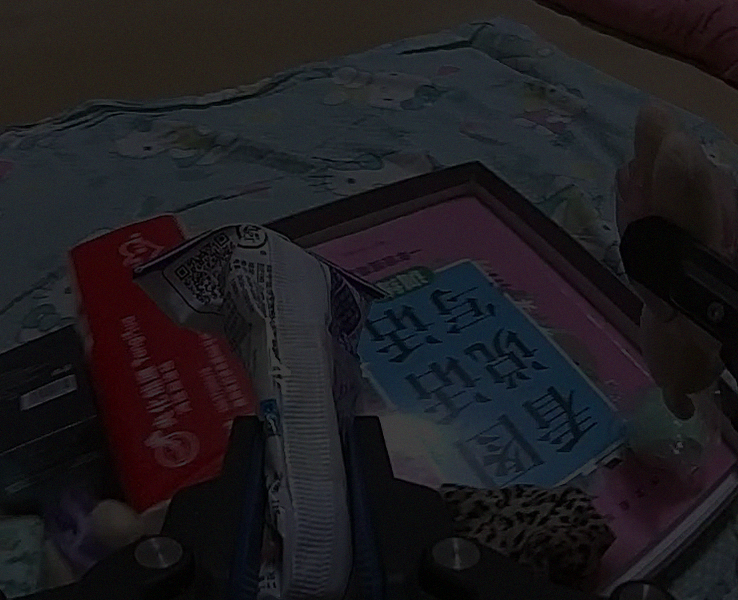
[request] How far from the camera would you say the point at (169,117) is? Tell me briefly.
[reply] Looks like 56.6 cm.
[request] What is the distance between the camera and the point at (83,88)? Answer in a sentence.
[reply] That's 61.5 cm.
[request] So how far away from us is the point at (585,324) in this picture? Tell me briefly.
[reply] Estimated at 38.7 cm.
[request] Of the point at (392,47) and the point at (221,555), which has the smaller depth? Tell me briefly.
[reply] the point at (221,555)
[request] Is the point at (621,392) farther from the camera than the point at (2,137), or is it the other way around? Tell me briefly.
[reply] The point at (2,137), I'd say.
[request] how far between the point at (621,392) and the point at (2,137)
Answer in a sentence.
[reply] The distance is about 60.2 cm.
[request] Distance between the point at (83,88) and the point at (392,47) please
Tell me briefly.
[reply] Straight line: 36.5 cm.
